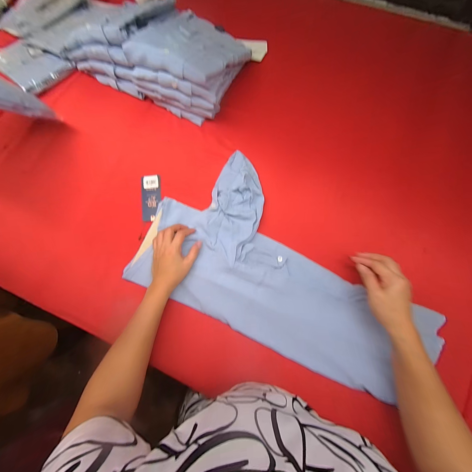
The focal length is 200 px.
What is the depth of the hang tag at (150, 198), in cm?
48.9
